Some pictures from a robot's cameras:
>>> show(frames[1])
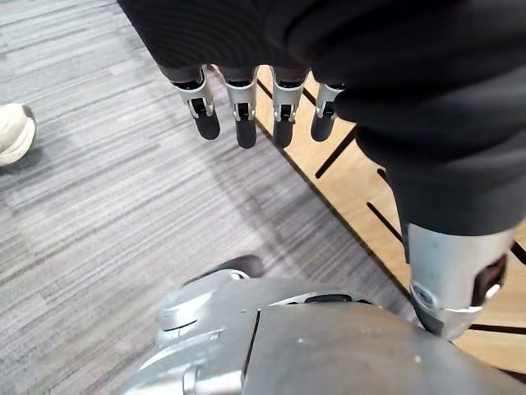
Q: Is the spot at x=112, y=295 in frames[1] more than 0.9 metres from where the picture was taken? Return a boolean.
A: false
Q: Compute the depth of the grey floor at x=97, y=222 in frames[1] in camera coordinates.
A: About 0.581 metres.
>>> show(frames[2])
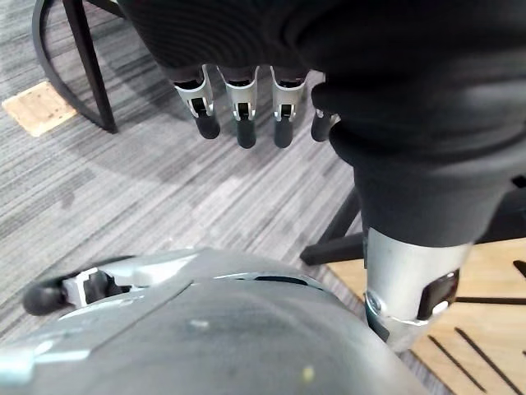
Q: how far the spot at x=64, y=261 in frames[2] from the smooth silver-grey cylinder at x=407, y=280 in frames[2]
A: 0.615 metres
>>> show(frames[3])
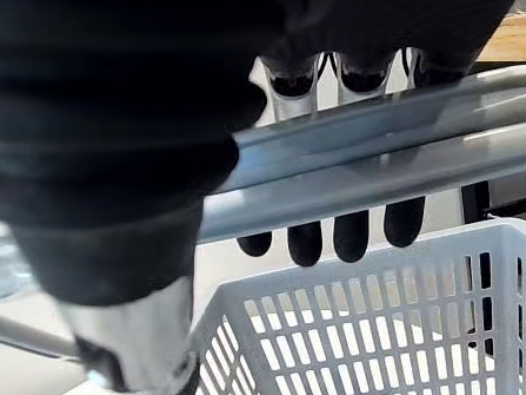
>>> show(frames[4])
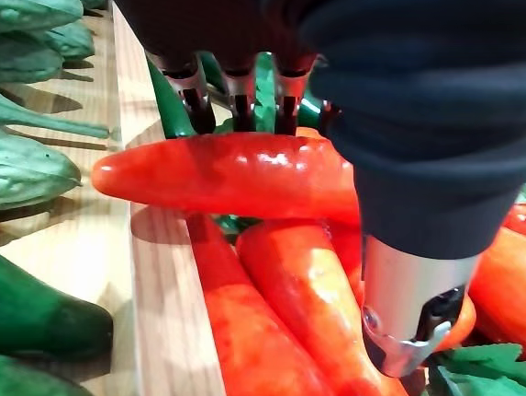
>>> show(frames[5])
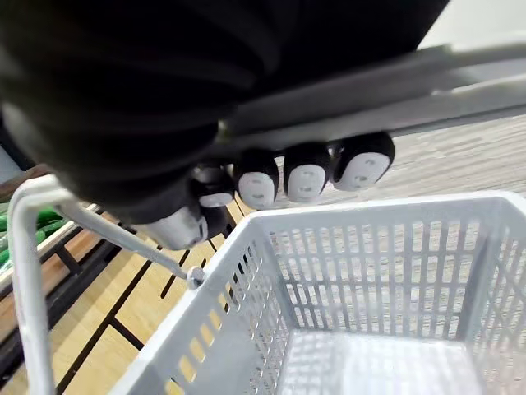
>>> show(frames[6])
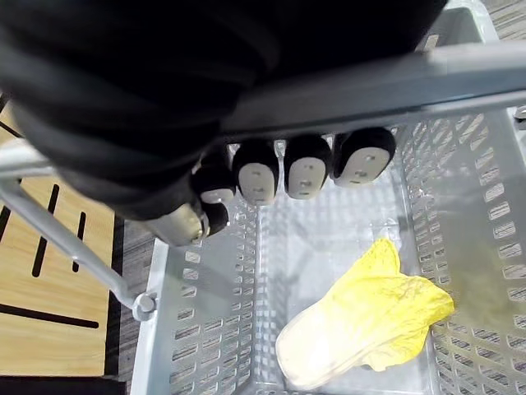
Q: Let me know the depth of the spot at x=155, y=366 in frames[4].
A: The depth is 0.061 metres.
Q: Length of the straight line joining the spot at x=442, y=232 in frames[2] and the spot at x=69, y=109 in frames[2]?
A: Estimated: 0.758 metres.
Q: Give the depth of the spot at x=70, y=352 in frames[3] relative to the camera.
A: That's 0.159 metres.
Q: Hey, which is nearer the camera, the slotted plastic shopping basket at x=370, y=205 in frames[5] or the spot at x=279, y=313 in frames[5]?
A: The slotted plastic shopping basket at x=370, y=205 in frames[5] is closer to the camera.
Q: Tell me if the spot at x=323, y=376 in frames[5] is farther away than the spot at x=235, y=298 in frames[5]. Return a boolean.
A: true
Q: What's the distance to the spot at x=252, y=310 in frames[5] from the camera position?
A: It's roughly 0.283 metres from the lens.
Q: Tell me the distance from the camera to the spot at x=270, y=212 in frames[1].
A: 0.672 metres from the camera.
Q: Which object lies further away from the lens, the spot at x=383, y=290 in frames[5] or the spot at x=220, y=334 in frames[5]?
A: The spot at x=383, y=290 in frames[5] is more distant.
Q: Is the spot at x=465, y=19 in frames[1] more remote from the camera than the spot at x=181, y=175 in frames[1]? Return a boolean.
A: false
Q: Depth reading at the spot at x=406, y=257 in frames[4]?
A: Roughly 0.063 metres from the viewpoint.
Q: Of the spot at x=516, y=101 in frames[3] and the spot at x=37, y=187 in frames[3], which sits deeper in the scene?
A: The spot at x=516, y=101 in frames[3] is farther.
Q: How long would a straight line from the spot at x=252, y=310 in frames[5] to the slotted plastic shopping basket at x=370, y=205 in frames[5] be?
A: The distance is about 0.174 metres.
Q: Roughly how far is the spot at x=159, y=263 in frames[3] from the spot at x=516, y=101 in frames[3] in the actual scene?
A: Best guess: 0.089 metres.
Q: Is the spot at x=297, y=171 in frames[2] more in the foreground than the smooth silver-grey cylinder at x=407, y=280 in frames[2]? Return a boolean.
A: false
